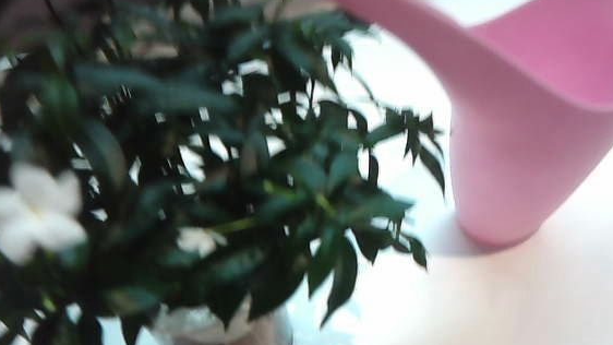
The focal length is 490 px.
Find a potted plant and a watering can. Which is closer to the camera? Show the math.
Potted plant: pixel (205, 138), depth ≈ 16.2 cm
Watering can: pixel (559, 121), depth ≈ 30.6 cm
Comparison: 16.2 < 30.6
Closer: potted plant
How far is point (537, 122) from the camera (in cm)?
31.1
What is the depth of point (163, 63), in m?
0.165
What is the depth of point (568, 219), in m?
0.489
